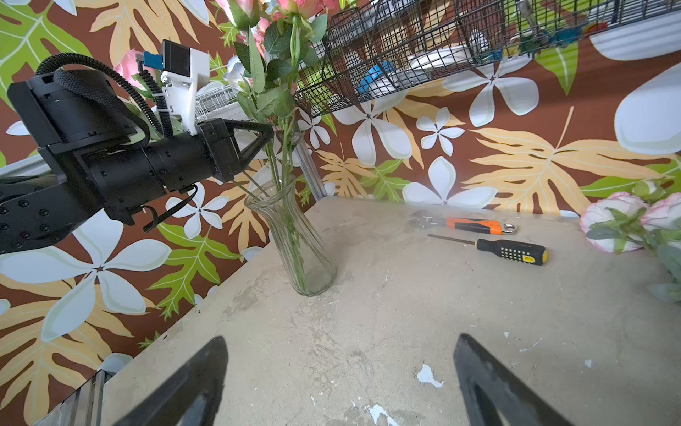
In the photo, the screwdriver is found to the right of the gripper.
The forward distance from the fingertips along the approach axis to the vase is 306 mm.
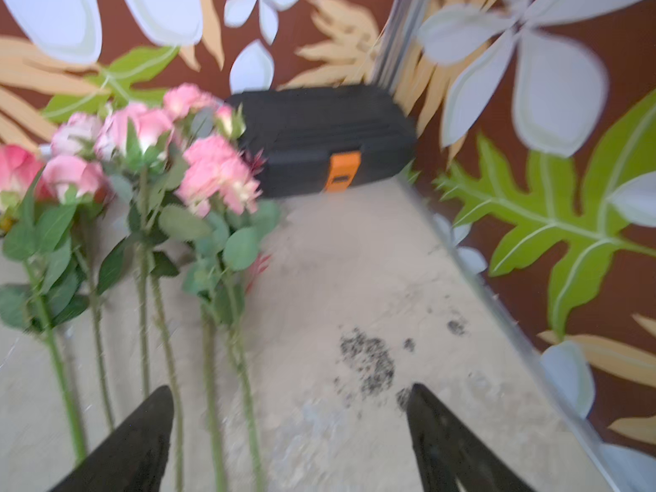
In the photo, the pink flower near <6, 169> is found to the left of the gripper.
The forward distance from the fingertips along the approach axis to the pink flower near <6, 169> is 201 mm.
